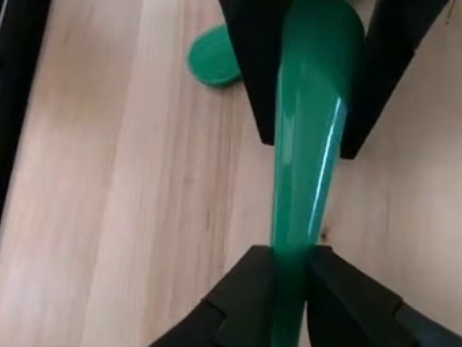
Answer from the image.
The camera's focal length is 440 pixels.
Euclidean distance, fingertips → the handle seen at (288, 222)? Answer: About 15 mm.
